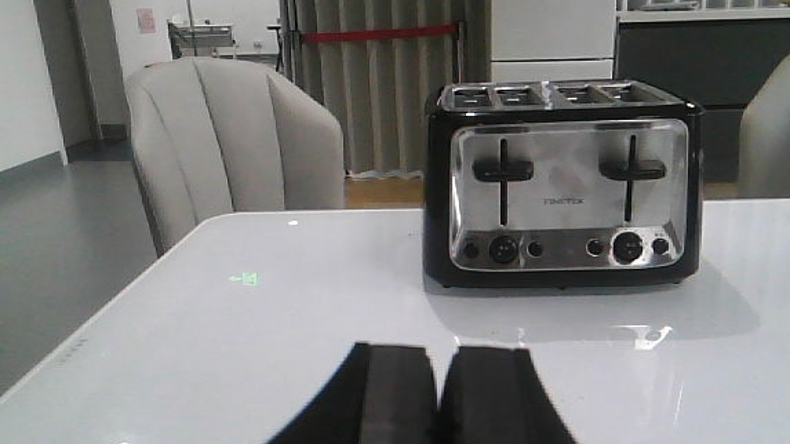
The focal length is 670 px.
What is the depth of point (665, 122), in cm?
60.5
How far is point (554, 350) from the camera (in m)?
0.545
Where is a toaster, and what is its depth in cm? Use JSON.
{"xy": [565, 182], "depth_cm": 62.4}
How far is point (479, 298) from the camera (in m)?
0.651
